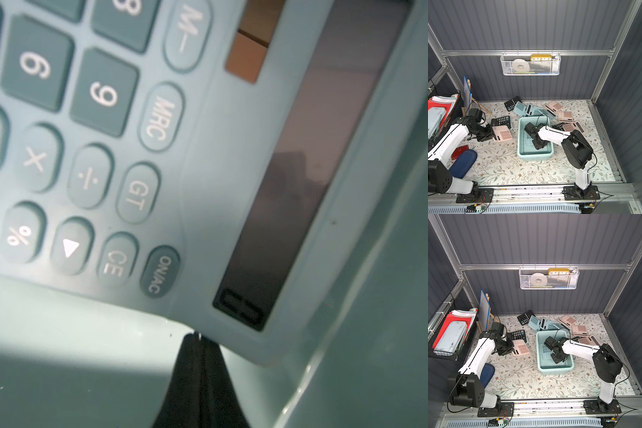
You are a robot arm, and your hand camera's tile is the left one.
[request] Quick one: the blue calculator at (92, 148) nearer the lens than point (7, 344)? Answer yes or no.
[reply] yes
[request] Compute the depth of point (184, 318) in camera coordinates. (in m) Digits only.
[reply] 0.088
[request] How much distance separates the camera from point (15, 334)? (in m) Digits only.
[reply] 0.098
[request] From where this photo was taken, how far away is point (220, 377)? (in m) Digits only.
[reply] 0.074
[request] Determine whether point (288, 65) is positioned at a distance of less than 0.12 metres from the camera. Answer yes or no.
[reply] yes
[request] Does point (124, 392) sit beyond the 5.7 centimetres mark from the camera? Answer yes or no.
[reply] yes
